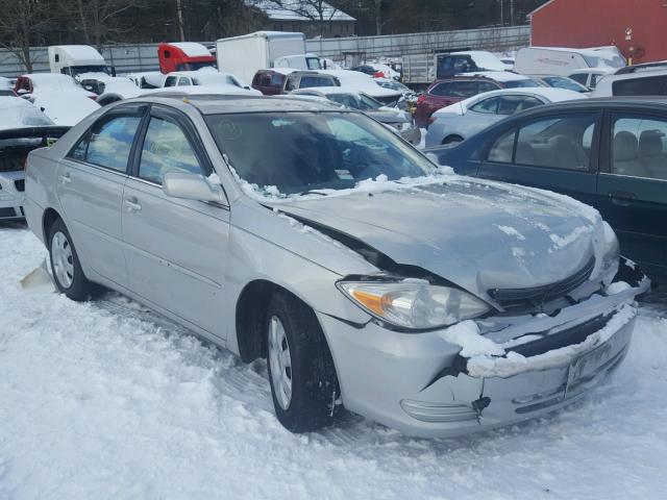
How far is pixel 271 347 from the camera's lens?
359 cm

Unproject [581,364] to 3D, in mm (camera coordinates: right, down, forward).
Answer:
(1067, 492, 3109)

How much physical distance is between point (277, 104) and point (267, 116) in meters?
0.28

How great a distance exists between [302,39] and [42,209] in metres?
28.0

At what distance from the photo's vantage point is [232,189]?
376 cm

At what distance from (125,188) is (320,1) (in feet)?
215

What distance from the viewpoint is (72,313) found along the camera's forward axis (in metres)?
5.20

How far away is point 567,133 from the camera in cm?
540

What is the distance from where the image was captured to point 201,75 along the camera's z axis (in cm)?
2445

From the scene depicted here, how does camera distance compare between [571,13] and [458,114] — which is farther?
[571,13]

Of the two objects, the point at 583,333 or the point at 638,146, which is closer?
the point at 583,333

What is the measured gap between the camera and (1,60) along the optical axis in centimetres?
4506

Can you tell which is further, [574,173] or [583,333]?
[574,173]

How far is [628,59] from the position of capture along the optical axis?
33156 mm

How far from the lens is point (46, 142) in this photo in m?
8.52

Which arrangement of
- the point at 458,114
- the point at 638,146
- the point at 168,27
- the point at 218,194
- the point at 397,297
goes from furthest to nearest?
the point at 168,27 > the point at 458,114 > the point at 638,146 > the point at 218,194 > the point at 397,297

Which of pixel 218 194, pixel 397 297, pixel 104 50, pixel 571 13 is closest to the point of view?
pixel 397 297

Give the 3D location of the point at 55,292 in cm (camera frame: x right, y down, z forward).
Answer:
(-220, 33, 571)

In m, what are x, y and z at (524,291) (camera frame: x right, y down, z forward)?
(0.82, 0.18, 3.08)

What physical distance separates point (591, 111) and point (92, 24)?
44.6 m

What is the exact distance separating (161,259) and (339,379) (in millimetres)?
1559

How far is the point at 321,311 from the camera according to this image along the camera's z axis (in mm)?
3125

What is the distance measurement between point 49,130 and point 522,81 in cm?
1286
